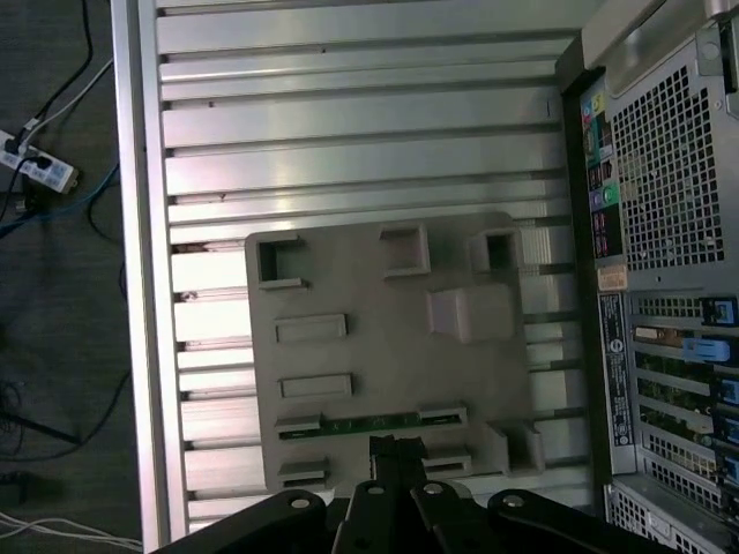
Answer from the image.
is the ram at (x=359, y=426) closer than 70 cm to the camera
yep
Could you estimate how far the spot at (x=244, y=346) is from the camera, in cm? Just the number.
36.8
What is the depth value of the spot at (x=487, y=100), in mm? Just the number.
379
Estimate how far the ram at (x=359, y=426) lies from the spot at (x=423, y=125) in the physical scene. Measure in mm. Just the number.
248
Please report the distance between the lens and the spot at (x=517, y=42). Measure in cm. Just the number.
38.2
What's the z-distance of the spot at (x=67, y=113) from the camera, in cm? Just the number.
120.5
